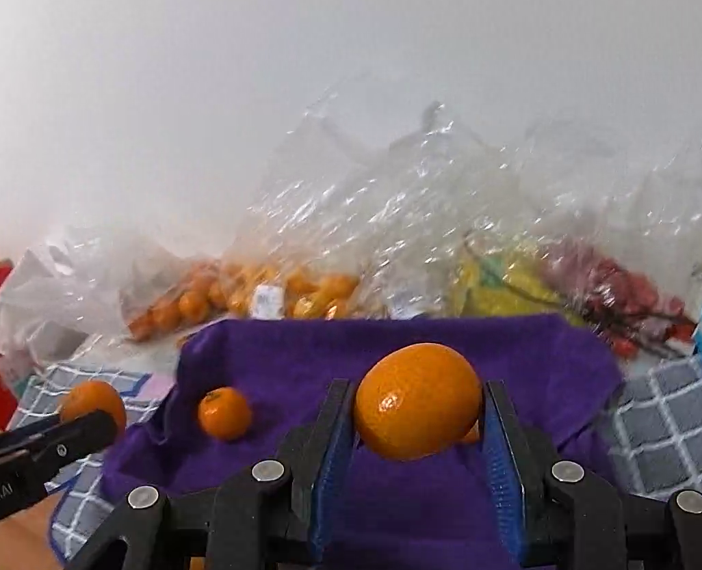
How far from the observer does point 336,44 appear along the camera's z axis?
1.324 feet

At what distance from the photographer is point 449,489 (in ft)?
0.804

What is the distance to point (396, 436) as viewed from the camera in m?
0.100

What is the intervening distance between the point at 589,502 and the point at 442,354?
5.8 centimetres

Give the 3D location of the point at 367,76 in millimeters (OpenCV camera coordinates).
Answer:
(11, -224, 414)

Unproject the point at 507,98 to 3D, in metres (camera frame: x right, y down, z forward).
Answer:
(0.158, -0.198, 0.390)

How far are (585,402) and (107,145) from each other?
25.88 inches

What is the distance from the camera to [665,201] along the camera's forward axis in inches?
13.56

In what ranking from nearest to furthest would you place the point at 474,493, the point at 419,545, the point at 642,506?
1. the point at 642,506
2. the point at 419,545
3. the point at 474,493

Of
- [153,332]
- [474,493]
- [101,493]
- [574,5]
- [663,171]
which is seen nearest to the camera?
[474,493]

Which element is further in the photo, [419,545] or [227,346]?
[227,346]

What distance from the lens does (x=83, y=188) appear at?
0.574 m

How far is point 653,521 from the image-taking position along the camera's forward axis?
0.055 meters

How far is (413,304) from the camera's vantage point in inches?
15.37

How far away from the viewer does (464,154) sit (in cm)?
40.4

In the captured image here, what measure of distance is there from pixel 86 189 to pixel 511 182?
0.625 metres

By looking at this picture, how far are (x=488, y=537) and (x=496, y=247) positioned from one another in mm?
248

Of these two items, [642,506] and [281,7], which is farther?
[281,7]

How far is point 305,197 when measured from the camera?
44.0 cm

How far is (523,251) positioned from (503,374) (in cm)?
11.0

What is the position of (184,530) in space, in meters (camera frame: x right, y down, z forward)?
(-0.034, 0.046, 0.067)

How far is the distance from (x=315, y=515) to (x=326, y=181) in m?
0.391

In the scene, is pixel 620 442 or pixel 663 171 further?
pixel 663 171
